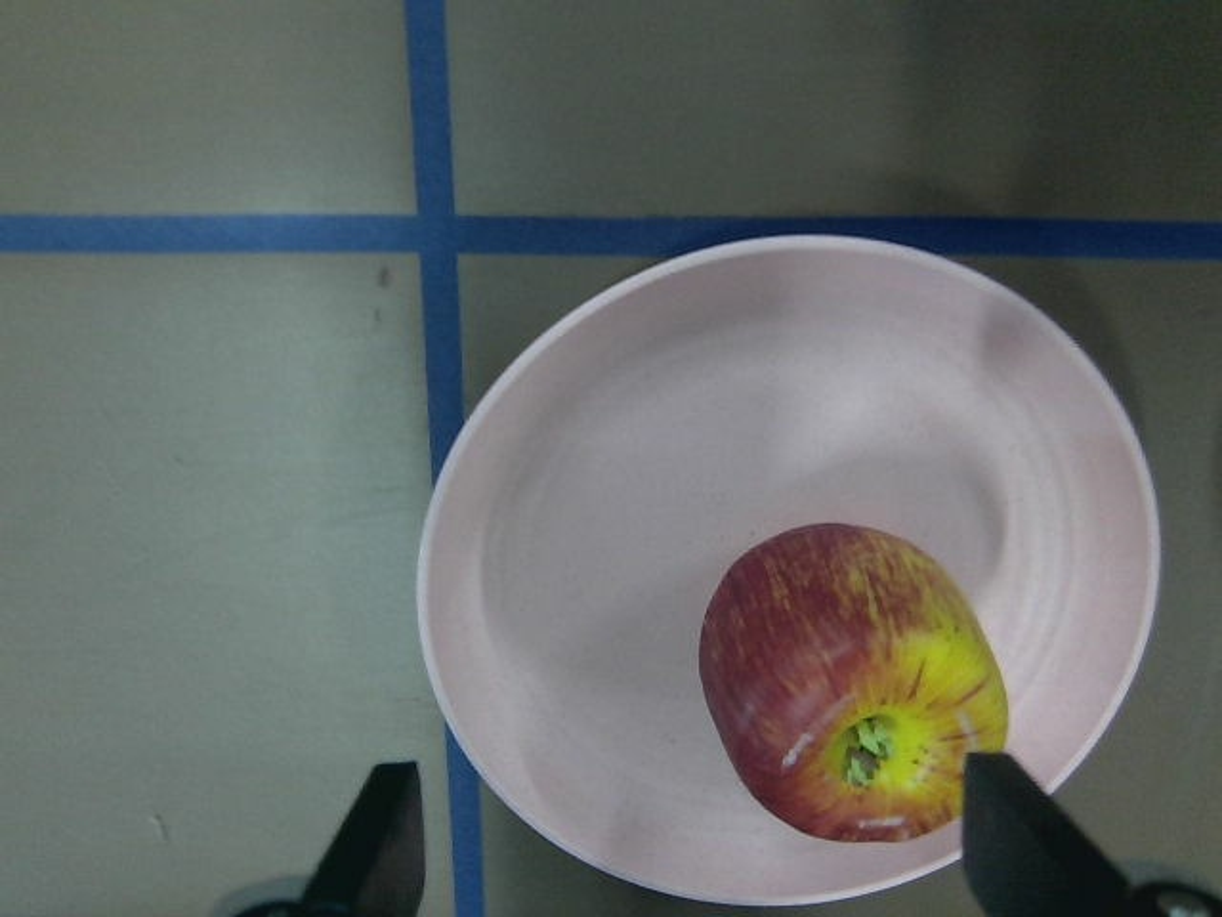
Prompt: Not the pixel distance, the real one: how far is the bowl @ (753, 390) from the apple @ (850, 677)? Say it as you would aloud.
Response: eight centimetres

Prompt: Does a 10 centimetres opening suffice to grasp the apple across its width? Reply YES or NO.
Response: YES

